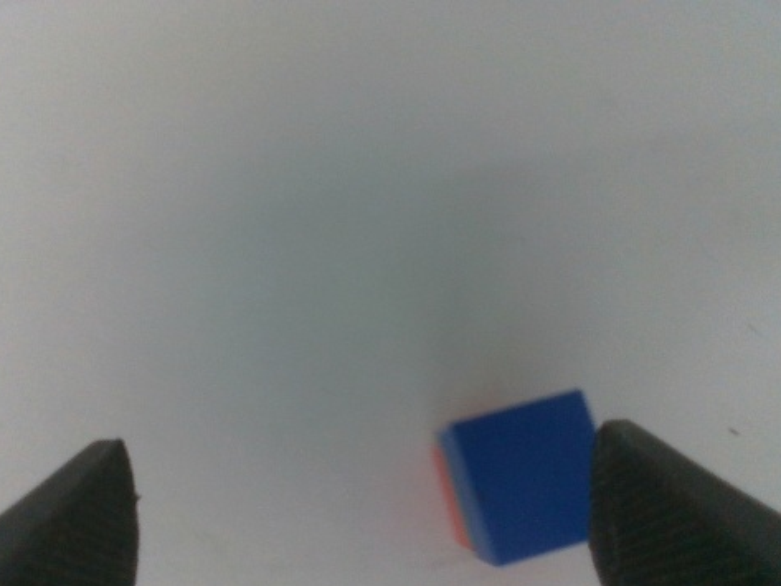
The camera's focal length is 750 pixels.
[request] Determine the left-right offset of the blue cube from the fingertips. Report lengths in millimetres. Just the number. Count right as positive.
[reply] +63
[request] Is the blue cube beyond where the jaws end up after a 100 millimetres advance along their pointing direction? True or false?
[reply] true
